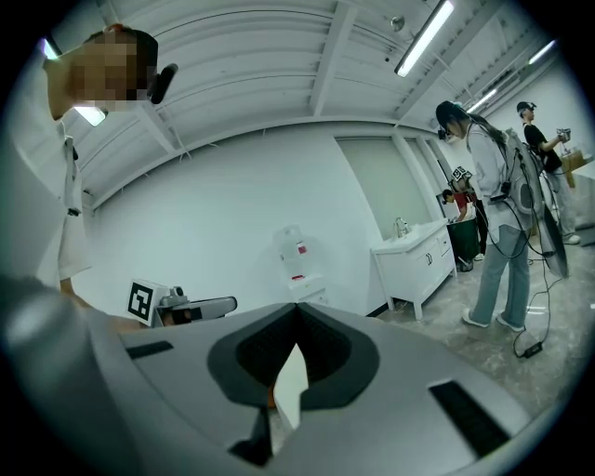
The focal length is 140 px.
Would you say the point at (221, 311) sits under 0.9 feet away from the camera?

Yes.

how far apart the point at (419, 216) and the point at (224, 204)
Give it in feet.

10.1 feet.

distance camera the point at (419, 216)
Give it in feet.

6.6 feet.

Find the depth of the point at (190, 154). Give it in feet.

4.7 feet.

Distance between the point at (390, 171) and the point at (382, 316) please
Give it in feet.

7.6 feet.

